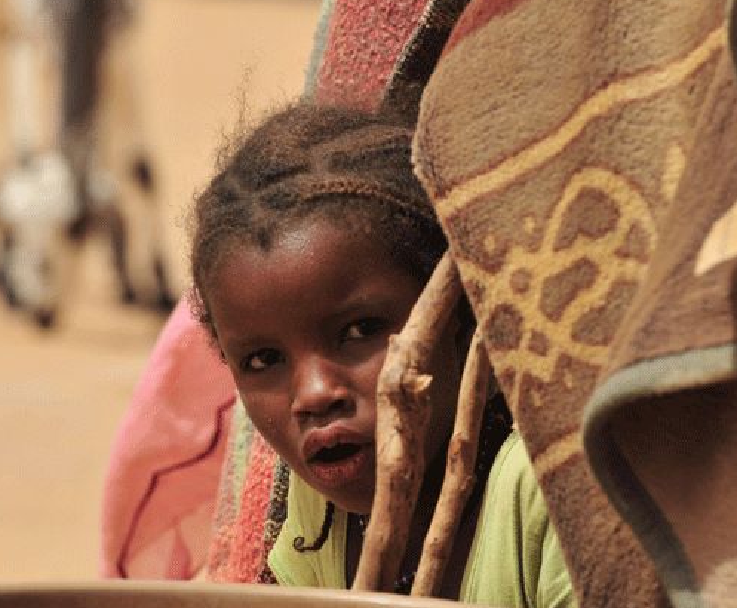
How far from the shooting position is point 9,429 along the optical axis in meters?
12.8

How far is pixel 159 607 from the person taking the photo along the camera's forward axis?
3160 millimetres

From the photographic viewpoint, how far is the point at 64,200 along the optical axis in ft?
56.4

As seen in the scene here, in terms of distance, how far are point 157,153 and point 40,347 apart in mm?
12052

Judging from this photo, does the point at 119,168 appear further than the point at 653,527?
Yes

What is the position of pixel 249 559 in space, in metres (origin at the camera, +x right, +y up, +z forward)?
(-0.14, -0.31, 4.41)

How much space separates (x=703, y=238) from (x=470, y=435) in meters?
0.68

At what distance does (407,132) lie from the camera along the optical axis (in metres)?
4.02

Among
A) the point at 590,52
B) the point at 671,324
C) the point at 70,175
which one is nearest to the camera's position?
the point at 671,324

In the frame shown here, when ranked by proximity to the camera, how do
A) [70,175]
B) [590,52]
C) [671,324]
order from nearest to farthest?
[671,324] → [590,52] → [70,175]

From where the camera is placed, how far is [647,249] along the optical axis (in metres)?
3.22

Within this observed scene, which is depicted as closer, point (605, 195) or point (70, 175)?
point (605, 195)

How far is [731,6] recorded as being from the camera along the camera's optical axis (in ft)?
9.60

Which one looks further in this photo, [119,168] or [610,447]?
[119,168]

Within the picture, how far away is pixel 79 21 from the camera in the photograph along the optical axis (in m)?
17.1

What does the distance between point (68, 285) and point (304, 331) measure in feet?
49.5

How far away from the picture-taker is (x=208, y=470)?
521 centimetres

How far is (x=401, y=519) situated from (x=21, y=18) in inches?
584

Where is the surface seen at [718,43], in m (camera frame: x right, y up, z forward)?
(0.31, 0.23, 3.18)

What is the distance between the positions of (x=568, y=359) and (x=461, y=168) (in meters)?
0.26

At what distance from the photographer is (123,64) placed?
18.0 meters

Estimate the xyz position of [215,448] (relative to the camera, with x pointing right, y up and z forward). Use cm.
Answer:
(-22, -21, 518)

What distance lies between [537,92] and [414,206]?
1.77 ft
